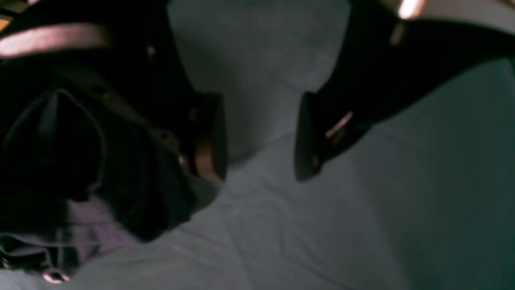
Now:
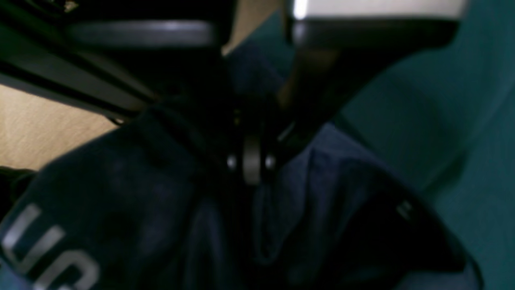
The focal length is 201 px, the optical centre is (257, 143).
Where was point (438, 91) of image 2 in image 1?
[255, 92]
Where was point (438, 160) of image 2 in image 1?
[234, 146]
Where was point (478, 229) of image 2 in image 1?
[250, 209]
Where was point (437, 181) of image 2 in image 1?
[228, 160]
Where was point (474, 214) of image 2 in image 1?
[250, 196]
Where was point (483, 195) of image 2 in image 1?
[263, 185]
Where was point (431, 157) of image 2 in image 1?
[230, 142]
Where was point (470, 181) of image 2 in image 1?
[255, 171]
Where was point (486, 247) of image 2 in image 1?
[254, 228]
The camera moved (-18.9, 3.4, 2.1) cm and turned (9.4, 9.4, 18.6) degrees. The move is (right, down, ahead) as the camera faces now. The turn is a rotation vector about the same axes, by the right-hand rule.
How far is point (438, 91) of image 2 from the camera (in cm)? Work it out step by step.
In image 1: (255, 92)
Lens distortion: too large to triangulate
Depth ≈ 17.5 cm
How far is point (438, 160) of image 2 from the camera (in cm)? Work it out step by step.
In image 1: (234, 146)
Lens distortion: too large to triangulate
Depth ≈ 17.1 cm
